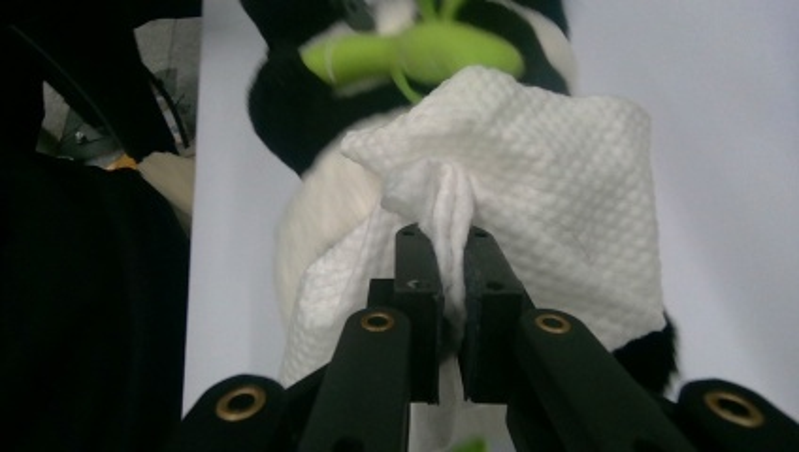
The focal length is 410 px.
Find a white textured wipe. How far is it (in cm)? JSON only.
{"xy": [511, 159], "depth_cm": 10.5}
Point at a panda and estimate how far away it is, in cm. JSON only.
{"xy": [306, 112], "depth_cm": 16.1}
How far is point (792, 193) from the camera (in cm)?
22.2
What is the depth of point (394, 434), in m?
0.048
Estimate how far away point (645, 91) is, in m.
0.268
